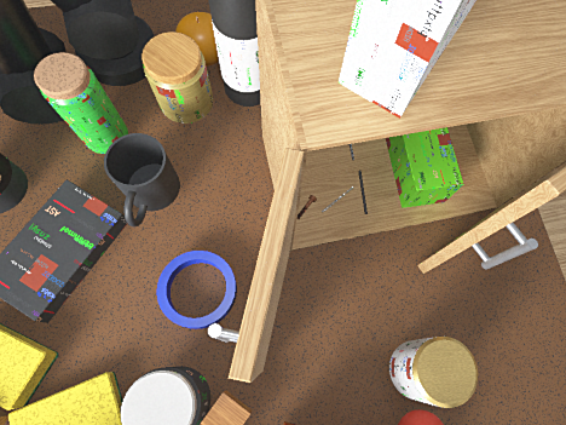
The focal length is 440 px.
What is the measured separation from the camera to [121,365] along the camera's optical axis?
0.568m

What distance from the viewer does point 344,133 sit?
322 mm

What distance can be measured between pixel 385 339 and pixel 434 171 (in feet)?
0.774

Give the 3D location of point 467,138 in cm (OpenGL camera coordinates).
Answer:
(29.3, 11.7, -67.5)

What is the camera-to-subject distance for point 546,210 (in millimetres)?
1553

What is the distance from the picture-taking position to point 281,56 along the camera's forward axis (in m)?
0.342

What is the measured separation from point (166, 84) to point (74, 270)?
0.865 feet

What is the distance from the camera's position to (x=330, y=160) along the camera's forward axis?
0.658 metres

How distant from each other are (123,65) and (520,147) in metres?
0.573

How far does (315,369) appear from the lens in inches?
22.38

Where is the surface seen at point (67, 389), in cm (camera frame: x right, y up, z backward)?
(-25.2, -20.7, -53.8)

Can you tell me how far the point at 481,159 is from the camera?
25.80 inches

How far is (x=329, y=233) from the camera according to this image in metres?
0.622

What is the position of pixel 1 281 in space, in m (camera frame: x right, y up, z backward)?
(-0.342, -0.084, -0.567)

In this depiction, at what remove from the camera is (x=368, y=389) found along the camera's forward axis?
0.561m
